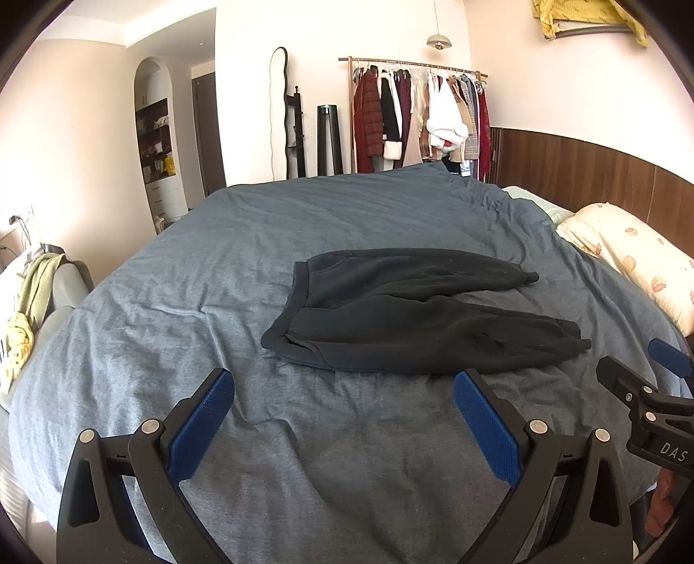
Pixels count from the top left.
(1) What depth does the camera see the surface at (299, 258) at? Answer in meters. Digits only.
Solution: 0.604
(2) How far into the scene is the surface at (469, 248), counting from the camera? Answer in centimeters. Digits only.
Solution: 64.5
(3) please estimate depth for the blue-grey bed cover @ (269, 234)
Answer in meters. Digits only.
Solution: 0.753
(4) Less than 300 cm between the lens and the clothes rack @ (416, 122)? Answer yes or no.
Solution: yes
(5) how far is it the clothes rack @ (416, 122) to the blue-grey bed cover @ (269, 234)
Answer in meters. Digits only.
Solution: 1.243
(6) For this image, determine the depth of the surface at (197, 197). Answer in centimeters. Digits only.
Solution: 298.8
